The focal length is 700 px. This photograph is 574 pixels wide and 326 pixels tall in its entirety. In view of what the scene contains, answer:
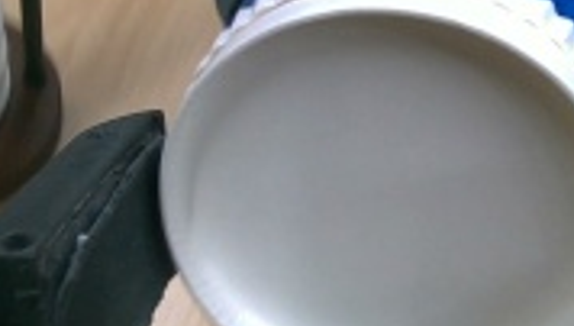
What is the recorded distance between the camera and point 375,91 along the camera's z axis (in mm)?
70

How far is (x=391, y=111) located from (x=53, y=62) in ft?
0.728

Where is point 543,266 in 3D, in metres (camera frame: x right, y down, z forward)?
(0.027, 0.011, 0.073)

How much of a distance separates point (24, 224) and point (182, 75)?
0.736ft

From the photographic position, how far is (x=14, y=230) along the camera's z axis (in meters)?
0.072

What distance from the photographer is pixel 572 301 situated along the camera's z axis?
74 mm

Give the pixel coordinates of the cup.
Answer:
(404,195)

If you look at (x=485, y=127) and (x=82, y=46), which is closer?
(x=485, y=127)

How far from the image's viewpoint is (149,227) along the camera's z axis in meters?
0.088

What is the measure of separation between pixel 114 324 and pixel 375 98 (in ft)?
0.128

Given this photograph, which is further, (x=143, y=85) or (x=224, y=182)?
(x=143, y=85)

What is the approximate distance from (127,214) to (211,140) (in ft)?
0.049

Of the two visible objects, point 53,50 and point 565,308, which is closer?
point 565,308

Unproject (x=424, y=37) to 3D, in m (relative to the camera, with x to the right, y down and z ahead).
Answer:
(0.013, -0.012, 0.065)

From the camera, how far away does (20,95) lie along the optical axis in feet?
0.832

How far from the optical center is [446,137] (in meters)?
0.070

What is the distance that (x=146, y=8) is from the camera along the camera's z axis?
316 mm

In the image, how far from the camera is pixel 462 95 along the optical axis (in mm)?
68
